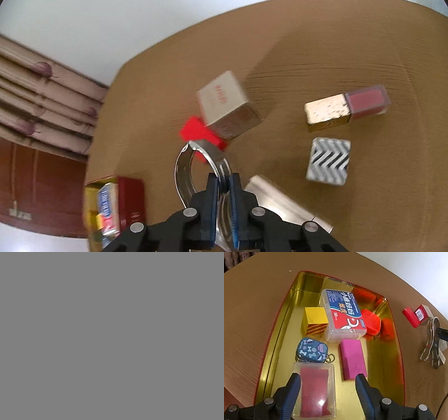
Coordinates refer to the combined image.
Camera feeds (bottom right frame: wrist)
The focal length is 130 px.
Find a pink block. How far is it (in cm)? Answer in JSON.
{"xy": [353, 359], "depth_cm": 18.8}
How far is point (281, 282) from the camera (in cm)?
25.6
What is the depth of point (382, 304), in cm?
24.0
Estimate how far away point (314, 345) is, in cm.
17.4
